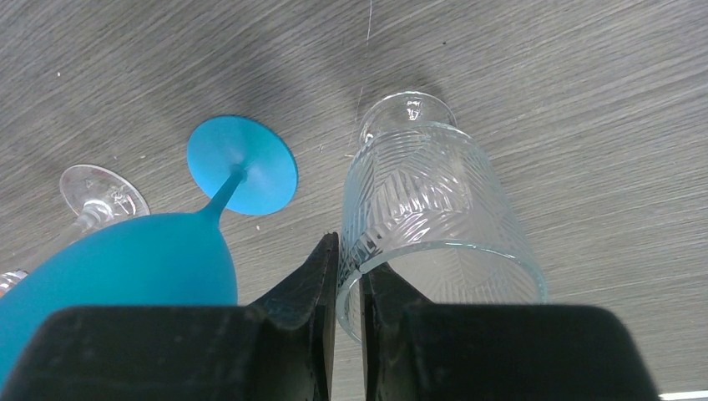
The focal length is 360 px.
Guess how far point (251, 152) is from the lens.

Approximately 22.8 cm

Point (646, 73) and point (677, 254): which one is nearer to the camera?

Point (646, 73)

How far is point (111, 51) from where the picture was taken?

Approximately 20.4 cm

Straight-line distance, point (128, 171) to point (251, 152)?

Approximately 10.0 cm

